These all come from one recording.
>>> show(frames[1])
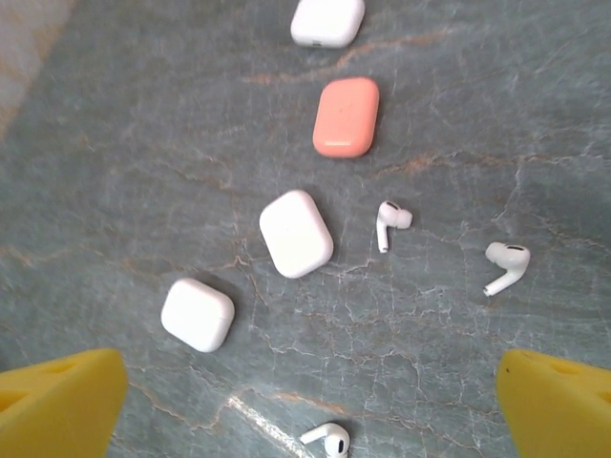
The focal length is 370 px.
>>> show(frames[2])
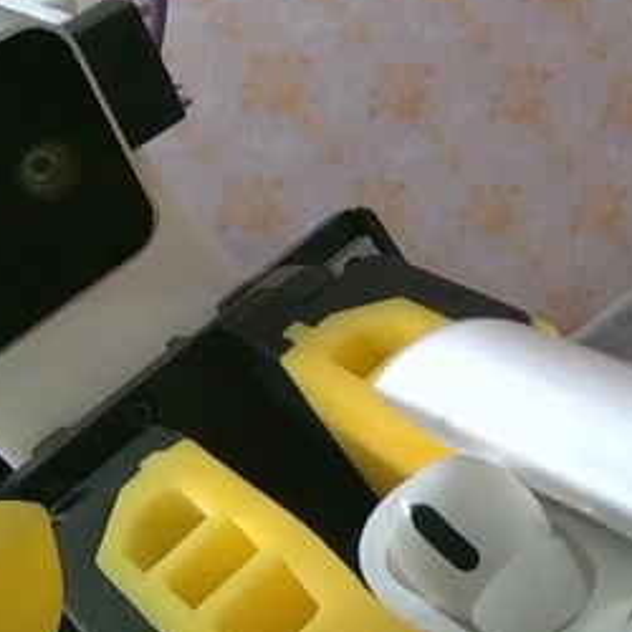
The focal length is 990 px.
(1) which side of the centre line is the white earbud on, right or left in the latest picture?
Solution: Right.
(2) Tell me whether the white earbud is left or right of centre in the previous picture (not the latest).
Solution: Right.
